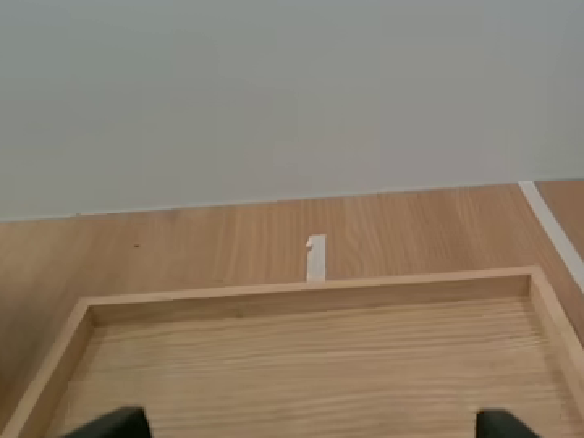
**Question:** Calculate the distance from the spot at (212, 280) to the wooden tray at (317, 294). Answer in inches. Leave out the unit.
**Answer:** 3.5

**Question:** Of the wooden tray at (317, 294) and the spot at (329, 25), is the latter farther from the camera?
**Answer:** Yes.

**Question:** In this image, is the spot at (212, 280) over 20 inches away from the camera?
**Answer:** No.

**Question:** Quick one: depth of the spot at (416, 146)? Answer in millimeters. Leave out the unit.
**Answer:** 466

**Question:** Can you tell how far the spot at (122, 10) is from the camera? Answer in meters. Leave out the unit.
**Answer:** 0.434

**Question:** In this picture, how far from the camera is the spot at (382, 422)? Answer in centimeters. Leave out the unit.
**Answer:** 27.3

